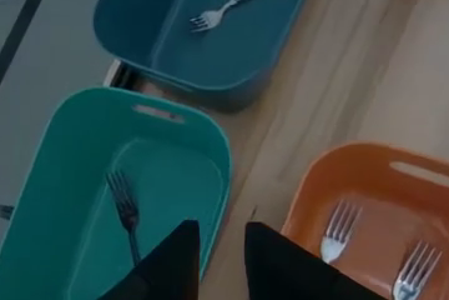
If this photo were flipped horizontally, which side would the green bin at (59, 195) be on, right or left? right
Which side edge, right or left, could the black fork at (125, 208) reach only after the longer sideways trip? right
